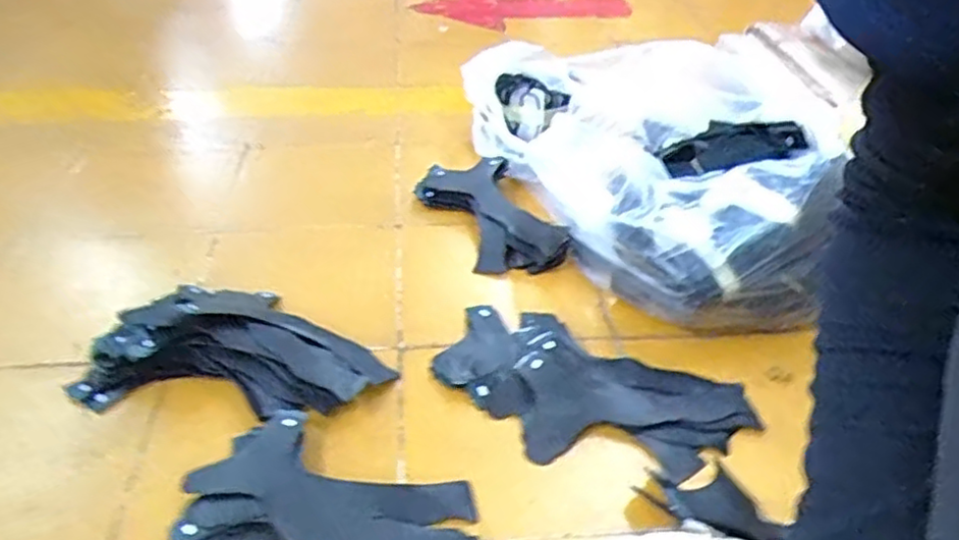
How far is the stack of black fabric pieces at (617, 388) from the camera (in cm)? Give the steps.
Opposite edges: (465, 316), (763, 428)
Real size: about 26.7 cm
Size in pixels = sqrt((763 - 465)^2 + (428 - 316)^2) = 318 px
Focal length: about 720 px
Distance = focal length * real size / size in pixels = 720 * 26.7 / 318 = 60.5 cm
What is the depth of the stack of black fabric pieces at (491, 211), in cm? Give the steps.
Opposite edges: (439, 166), (534, 274)
Real size: about 16.2 cm
Size in pixels = sqrt((534 - 439)^2 + (274 - 166)^2) = 144 px
Distance = focal length * real size / size in pixels = 720 * 16.2 / 144 = 81.0 cm
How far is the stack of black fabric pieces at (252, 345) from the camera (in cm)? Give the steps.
Opposite edges: (90, 360), (398, 373)
Real size: about 27.0 cm
Size in pixels = sqrt((398 - 90)^2 + (373 - 360)^2) = 308 px
Distance = focal length * real size / size in pixels = 720 * 27.0 / 308 = 63.1 cm
